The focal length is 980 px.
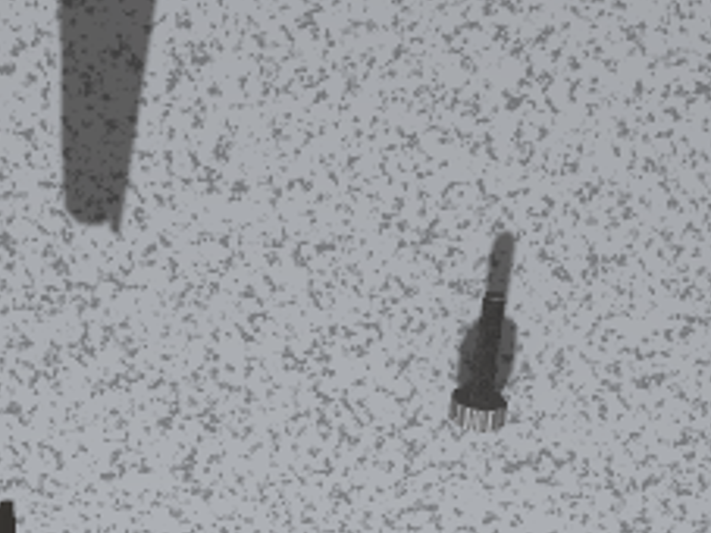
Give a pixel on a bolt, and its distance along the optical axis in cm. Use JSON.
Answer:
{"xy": [480, 393], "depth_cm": 12.6}

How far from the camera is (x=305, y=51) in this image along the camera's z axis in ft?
0.389

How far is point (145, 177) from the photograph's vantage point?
0.411 ft

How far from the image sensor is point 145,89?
0.400 feet

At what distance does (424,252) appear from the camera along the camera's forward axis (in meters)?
0.126

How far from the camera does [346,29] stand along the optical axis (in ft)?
0.385

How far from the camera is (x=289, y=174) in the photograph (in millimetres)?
124

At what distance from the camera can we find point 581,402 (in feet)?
0.427
